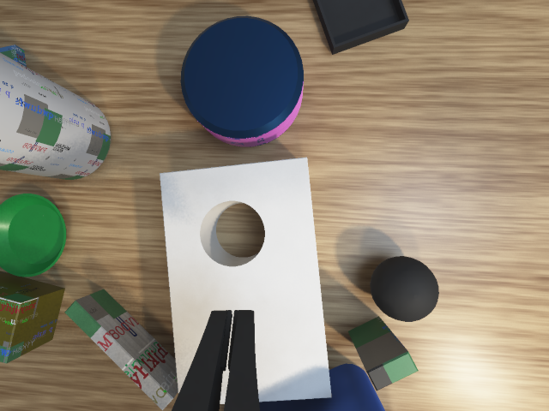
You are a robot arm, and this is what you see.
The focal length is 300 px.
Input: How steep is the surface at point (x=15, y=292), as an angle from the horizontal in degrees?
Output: 90
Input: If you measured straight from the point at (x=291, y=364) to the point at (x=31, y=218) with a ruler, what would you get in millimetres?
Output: 231
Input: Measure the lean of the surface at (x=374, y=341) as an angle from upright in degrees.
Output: 0
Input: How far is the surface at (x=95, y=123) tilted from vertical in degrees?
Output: 0
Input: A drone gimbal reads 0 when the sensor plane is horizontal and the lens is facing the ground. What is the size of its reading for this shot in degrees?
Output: 4
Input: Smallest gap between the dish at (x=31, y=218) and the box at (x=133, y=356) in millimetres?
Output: 38
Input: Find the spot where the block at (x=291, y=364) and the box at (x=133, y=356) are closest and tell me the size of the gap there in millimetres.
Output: 7
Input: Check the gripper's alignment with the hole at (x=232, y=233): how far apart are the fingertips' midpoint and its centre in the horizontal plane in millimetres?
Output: 32
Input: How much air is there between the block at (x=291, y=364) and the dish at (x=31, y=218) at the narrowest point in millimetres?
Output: 90
